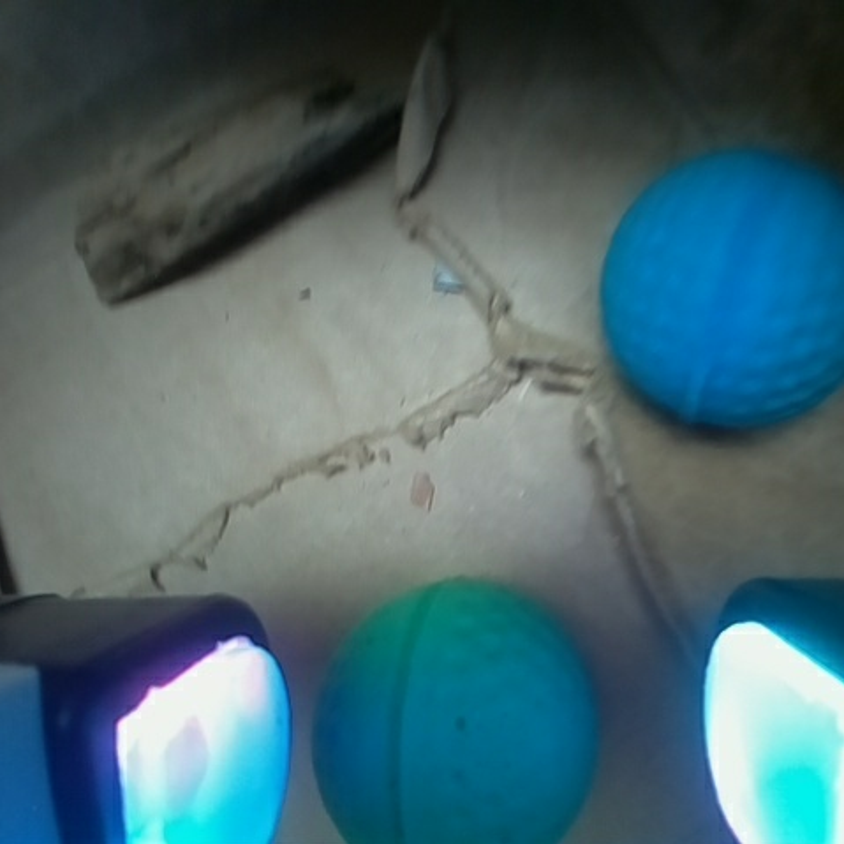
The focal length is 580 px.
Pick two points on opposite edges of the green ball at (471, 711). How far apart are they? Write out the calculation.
Actual span ≈ 3.7 cm
Opposite edges: (318, 711), (596, 711)
Span in pixels = 596 − 318 = 278 px
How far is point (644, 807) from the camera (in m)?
0.098
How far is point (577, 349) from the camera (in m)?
0.106
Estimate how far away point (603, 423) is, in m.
0.105
